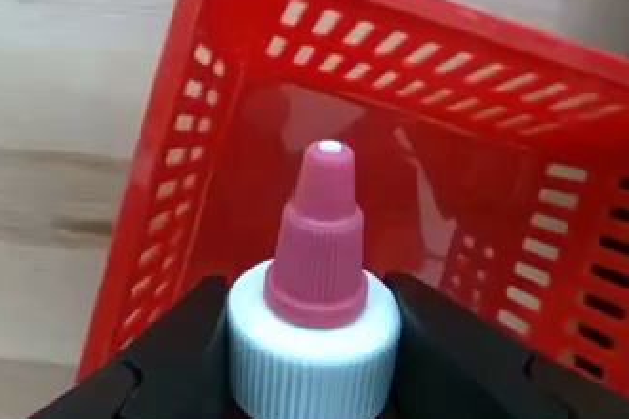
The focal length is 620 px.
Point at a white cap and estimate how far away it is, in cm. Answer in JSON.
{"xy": [311, 376], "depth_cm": 8.8}
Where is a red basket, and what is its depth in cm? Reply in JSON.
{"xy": [553, 159], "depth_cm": 17.1}
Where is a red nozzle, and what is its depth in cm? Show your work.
Position in the image: (315, 273)
Opposite edges: (315, 143), (315, 326)
Size in pixels = 326 − 143 = 183 px
Actual size ≈ 2.7 cm
Distance = focal length × actual size / size in pixels = 620 × 2.7 / 183 = 9.1 cm
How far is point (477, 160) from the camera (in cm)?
17.3
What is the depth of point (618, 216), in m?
0.149
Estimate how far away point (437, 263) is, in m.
0.176
